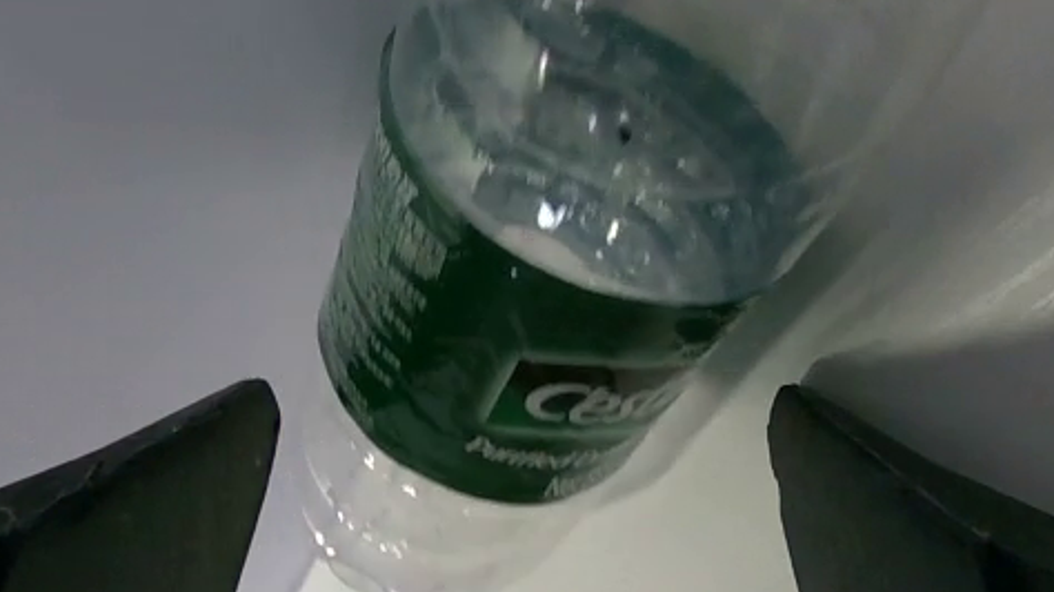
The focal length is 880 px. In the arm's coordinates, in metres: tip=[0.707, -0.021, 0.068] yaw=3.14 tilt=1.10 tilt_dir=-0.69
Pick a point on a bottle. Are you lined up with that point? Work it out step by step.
Bottle: pixel (601, 165)
Spot straight below the gripper: (519, 406)
Offset right in the image ≈ 0.028 m
Offset up in the image ≈ 0.044 m
Image right, in the arm's axes = (cos(yaw), sin(yaw)) = (cos(3.14), sin(3.14)) = (-1.000, 0.002)
Image up, in the arm's axes = (-sin(yaw), cos(yaw)) = (-0.002, -1.000)
Move = offset right × image right + offset up × image up = 0.028 × (-1.000, 0.002) + 0.044 × (-0.002, -1.000) = (-0.028, -0.044) m
Goal = tip + move = (0.707, -0.021) + (-0.028, -0.044) = (0.679, -0.065) m
Distance to move = √((-0.028)² + (-0.044)²) = 0.052 m
Lined up (within 0.02 m)? 0.052 ≥ 0.02, so no
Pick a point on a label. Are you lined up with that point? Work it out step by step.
Label: pixel (505, 379)
Spot straight below the gripper: (519, 406)
Offset right in the image ≈ 0.023 m
Offset up in the image ≈ 0.016 m
Image right, in the arm's axes = (cos(yaw), sin(yaw)) = (cos(3.14), sin(3.14)) = (-1.000, 0.002)
Image up, in the arm's axes = (-sin(yaw), cos(yaw)) = (-0.002, -1.000)
Move = offset right × image right + offset up × image up = 0.023 × (-1.000, 0.002) + 0.016 × (-0.002, -1.000) = (-0.023, -0.016) m
Goal = tip + move = (0.707, -0.021) + (-0.023, -0.016) = (0.684, -0.037) m
Distance to move = √((-0.023)² + (-0.016)²) = 0.028 m
Lined up (within 0.02 m)? 0.028 ≥ 0.02, so no
